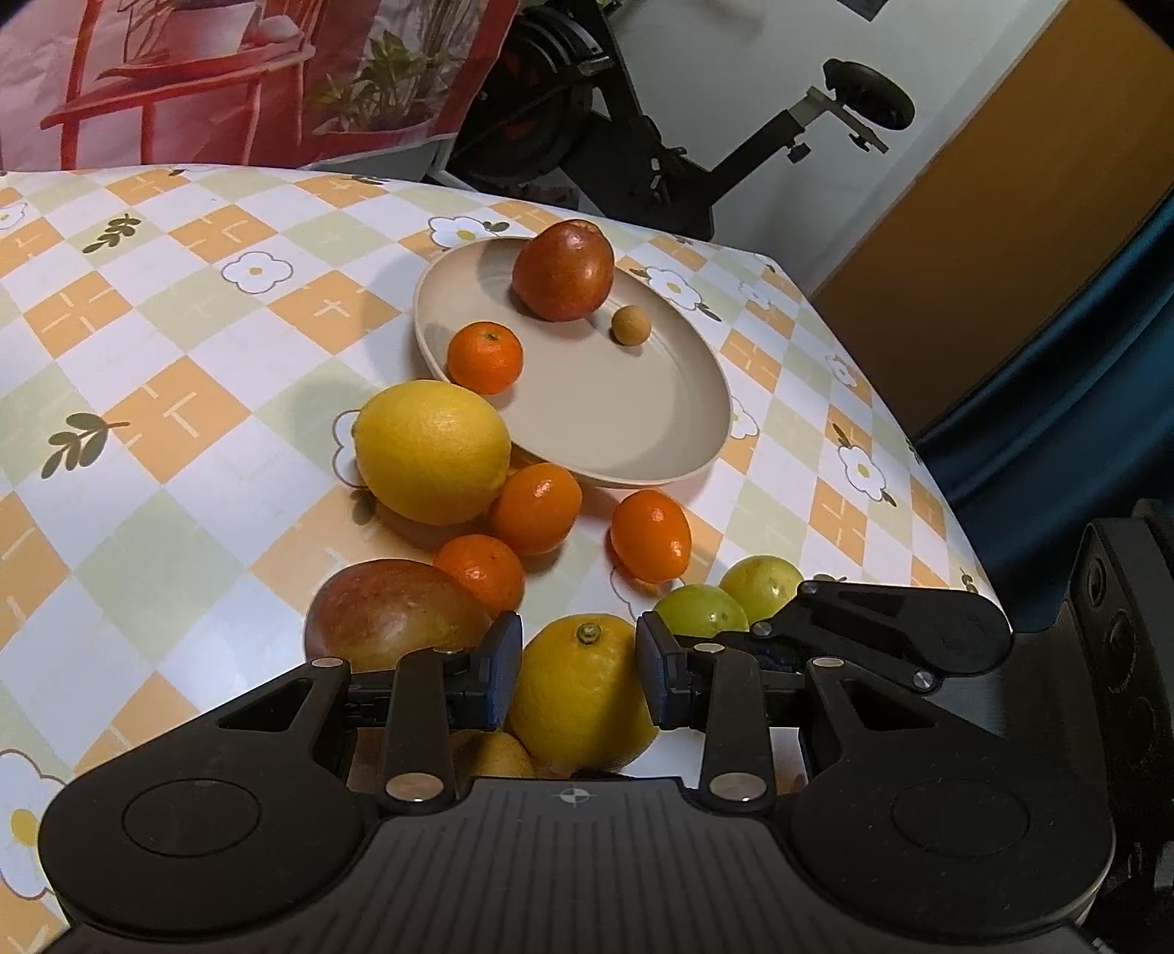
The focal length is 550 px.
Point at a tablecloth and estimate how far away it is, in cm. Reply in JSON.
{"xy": [184, 412], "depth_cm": 19.9}
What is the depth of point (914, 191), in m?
0.629
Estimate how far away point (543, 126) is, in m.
1.088
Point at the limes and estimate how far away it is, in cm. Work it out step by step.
Location: (701, 611)
Opposite edges: (654, 611), (744, 611)
Apparent size = 744 − 654 = 90 px
Physical size ≈ 3.8 cm
Distance from the camera = focal length × physical size ÷ apparent size = 550 × 3.8 ÷ 90 = 23.2 cm
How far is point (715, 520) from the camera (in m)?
0.305
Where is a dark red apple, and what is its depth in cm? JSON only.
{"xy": [563, 270], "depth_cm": 29.9}
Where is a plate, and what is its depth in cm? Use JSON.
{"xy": [661, 412], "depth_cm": 32.9}
